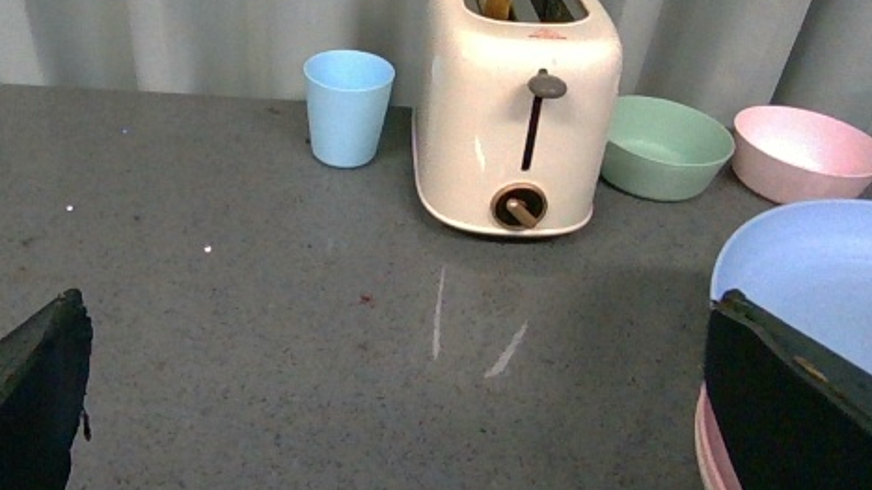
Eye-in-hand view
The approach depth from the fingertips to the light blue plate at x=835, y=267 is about 24.8cm.
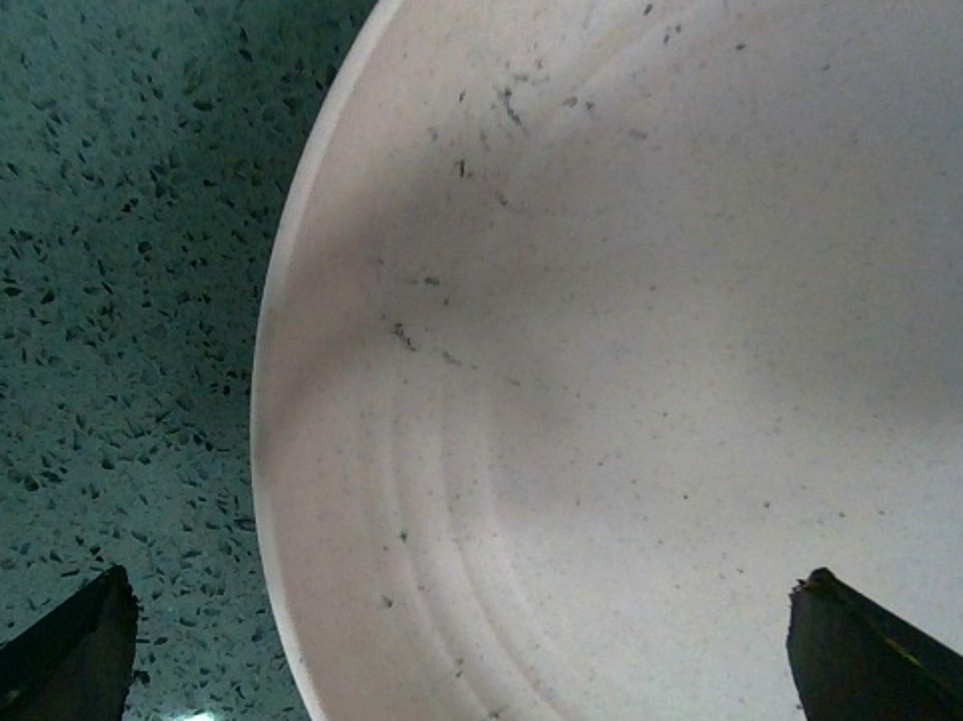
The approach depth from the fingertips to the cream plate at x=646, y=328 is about 5.5cm.
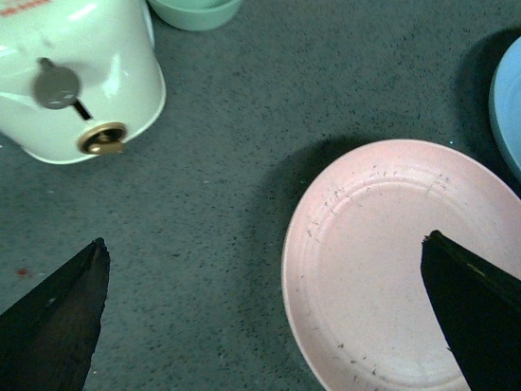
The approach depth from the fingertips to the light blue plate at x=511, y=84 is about 28.5cm.
